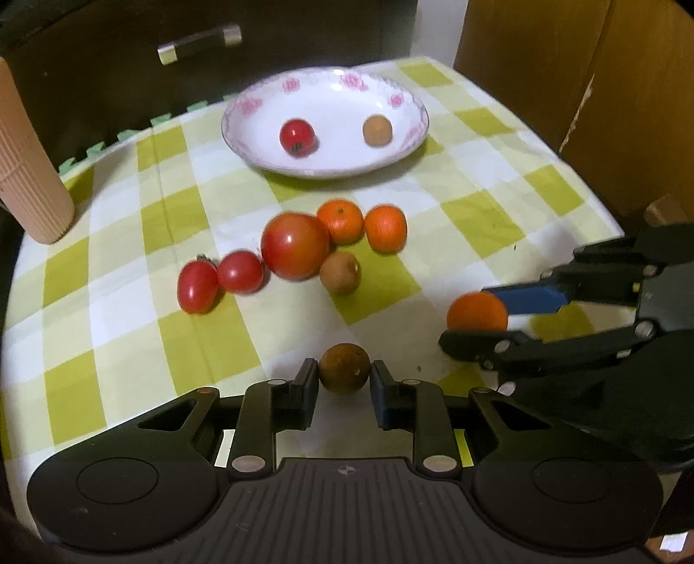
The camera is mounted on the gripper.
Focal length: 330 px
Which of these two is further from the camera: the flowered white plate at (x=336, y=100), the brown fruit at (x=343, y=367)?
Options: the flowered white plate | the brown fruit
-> the flowered white plate
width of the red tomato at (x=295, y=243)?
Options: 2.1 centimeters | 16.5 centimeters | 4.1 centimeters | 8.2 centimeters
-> 4.1 centimeters
